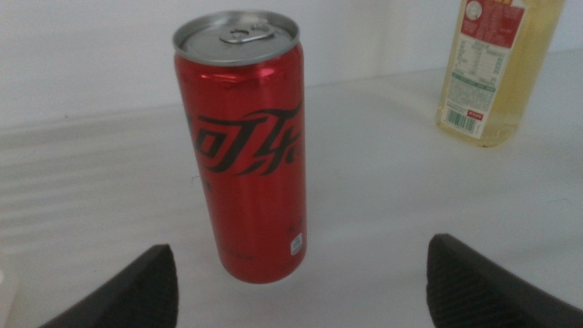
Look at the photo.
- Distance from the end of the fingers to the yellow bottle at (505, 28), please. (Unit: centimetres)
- About 24.9 cm straight-line.
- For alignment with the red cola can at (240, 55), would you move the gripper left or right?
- From what I can see, left.
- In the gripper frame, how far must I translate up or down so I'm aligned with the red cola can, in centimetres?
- I'd say 5.4 cm up.
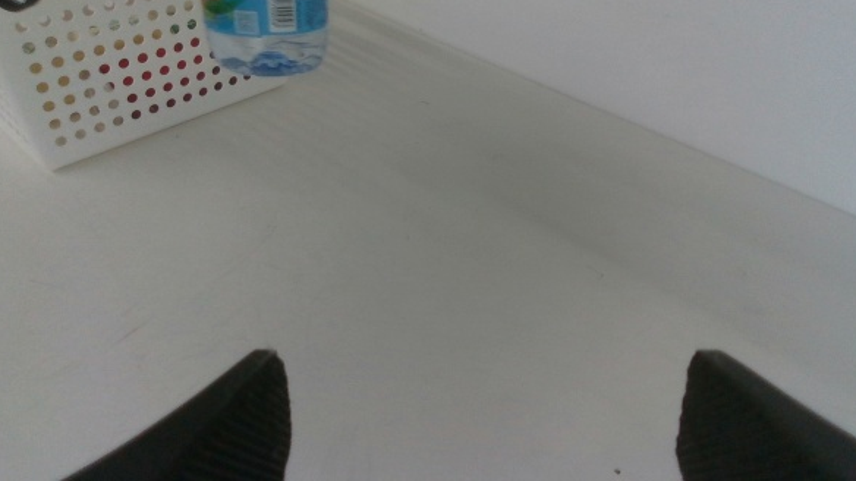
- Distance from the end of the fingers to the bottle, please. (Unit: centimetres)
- About 27.1 cm straight-line.
